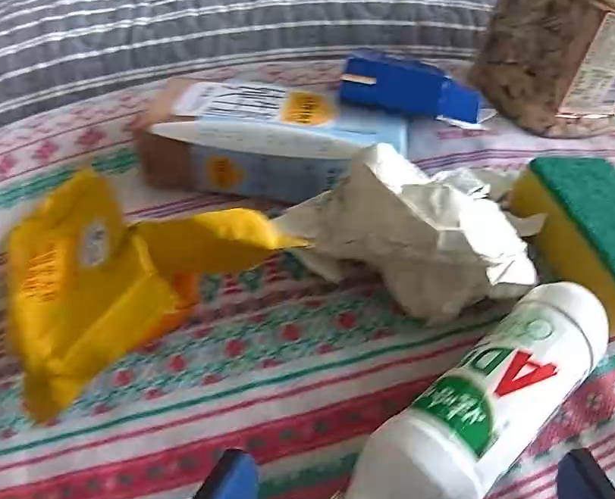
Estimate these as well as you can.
Need depth of pixel (298, 230) from the camera. A rough figure will do. Write numbers in words.
Seven inches
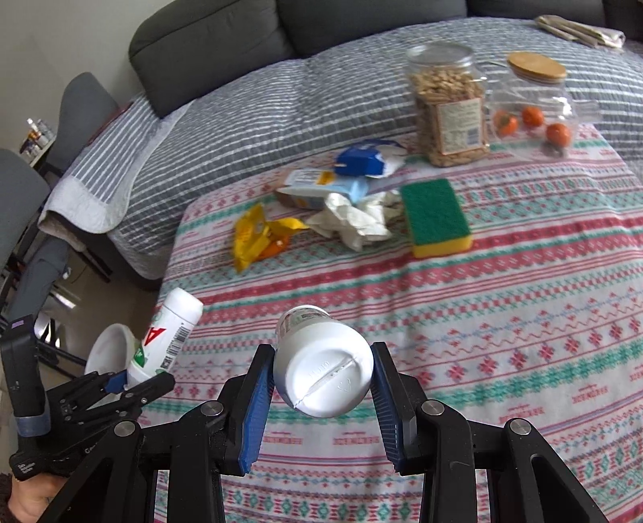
Need depth of pixel (269, 114) from the camera. A rough figure will do. Write numbers in words.
Nineteen inches
